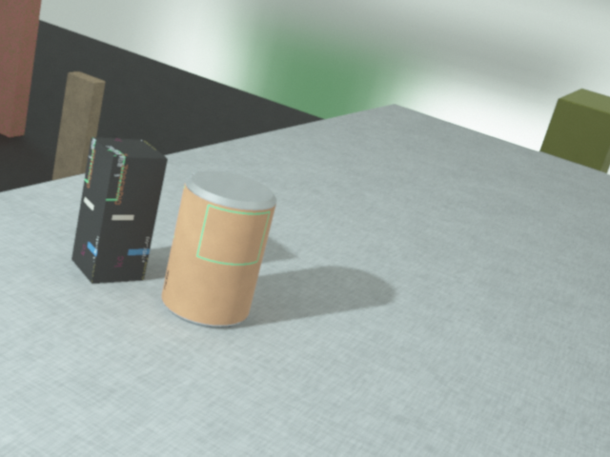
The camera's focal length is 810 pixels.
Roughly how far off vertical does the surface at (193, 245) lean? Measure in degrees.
About 0 deg.
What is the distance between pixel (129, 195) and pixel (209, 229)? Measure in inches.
About 3.3 inches.
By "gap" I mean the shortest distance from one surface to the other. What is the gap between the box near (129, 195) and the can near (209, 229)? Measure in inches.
About 1.0 inches.
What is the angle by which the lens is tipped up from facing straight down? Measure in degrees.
About 70 deg.
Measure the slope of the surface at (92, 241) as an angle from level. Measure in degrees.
About 90 deg.
